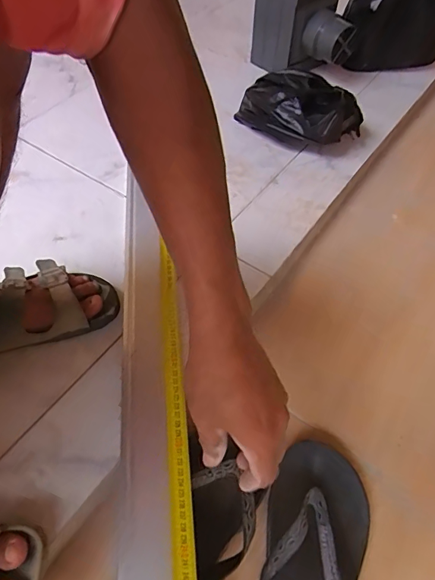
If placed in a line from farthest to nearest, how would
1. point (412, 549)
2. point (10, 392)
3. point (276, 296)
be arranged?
1. point (276, 296)
2. point (10, 392)
3. point (412, 549)

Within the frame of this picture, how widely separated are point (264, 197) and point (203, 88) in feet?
1.482

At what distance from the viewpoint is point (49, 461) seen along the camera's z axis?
1.570 feet

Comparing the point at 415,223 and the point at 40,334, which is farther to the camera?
the point at 415,223

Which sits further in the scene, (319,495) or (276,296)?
(276,296)

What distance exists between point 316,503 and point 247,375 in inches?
9.38

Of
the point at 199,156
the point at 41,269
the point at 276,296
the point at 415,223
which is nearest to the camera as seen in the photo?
the point at 199,156

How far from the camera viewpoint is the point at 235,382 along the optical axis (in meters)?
0.304

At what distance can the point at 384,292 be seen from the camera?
0.681 m

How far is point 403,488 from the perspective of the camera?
0.523m

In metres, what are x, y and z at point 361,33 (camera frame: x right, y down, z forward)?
(0.317, -0.570, 0.952)

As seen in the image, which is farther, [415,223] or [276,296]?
[415,223]

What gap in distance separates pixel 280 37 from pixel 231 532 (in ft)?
2.892

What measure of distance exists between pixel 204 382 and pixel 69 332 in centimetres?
30.2

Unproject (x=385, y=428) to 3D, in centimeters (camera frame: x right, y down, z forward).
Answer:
(22.0, 18.1, 57.1)

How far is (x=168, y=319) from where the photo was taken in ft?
1.805

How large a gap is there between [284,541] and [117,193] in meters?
0.568

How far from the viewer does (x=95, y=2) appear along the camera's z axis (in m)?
0.216

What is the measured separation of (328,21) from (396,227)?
16.65 inches

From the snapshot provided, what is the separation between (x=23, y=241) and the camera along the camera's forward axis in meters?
0.660

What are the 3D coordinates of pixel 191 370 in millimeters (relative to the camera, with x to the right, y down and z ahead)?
(-20, 59, 312)

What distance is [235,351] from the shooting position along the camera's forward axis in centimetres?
29.8

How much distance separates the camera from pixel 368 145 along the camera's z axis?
77.2 cm
